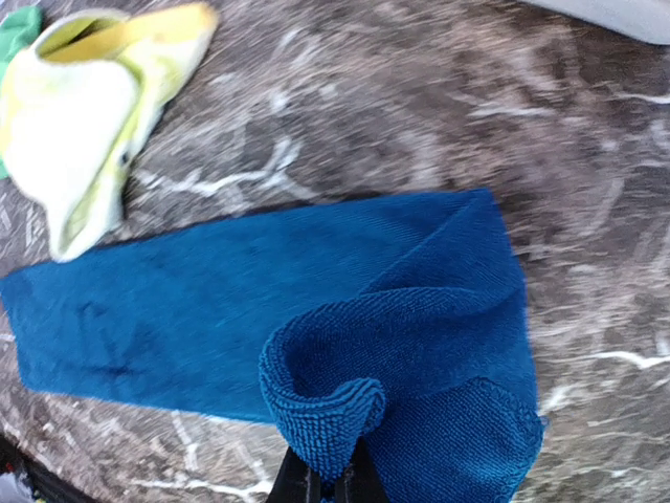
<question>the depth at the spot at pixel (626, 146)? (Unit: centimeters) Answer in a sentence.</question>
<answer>From where the picture was taken, the spot at pixel (626, 146) is about 15.0 cm away.</answer>
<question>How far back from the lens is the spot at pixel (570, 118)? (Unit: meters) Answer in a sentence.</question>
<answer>The spot at pixel (570, 118) lies at roughly 0.159 m from the camera.</answer>
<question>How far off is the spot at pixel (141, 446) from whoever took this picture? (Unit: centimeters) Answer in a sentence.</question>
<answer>The range from the camera to the spot at pixel (141, 446) is 25.6 cm.</answer>
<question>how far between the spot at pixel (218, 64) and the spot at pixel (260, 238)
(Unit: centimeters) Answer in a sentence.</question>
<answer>The spot at pixel (260, 238) lies at a distance from the spot at pixel (218, 64) of about 12.3 cm.</answer>
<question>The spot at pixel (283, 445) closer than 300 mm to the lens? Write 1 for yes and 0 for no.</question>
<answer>1</answer>
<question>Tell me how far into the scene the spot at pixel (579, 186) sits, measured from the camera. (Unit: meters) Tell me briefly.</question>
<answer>The depth of the spot at pixel (579, 186) is 0.161 m.</answer>
